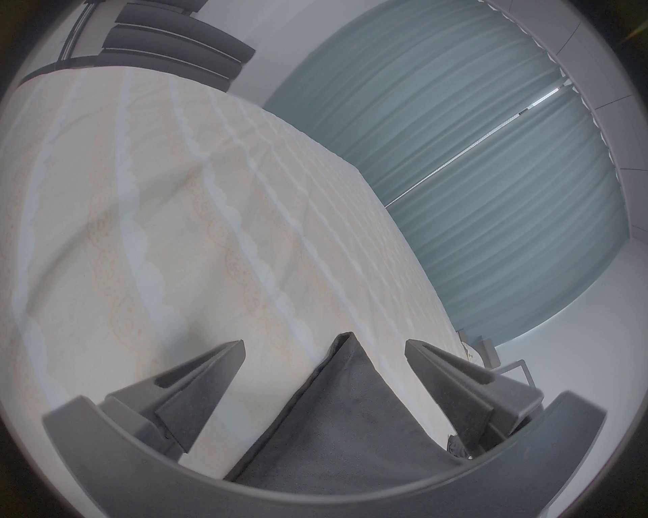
Query: Guess how far the point at (257, 202) is from the lens.
A. 9.8 cm B. 29.0 cm C. 5.7 cm D. 16.8 cm
Result: D. 16.8 cm
Query: distance from camera to the point at (371, 162)?
A. 216.9 cm B. 70.0 cm C. 123.2 cm D. 381.6 cm
Result: C. 123.2 cm
Query: How long would a straight line from the point at (363, 133) to the point at (473, 313) be?
A. 176.6 cm B. 338.2 cm
Result: A. 176.6 cm
Query: I want to know how far the point at (299, 216) is from the point at (361, 261).
A. 7.5 cm B. 13.0 cm
Result: B. 13.0 cm
Query: How far into the scene is the point at (363, 133), counting from the camera?
A. 58.8 cm B. 118.2 cm
Result: B. 118.2 cm
Query: I'd like to know which is nearer the camera: the point at (228, 117) or the point at (473, 313).
A. the point at (228, 117) B. the point at (473, 313)
Result: A. the point at (228, 117)
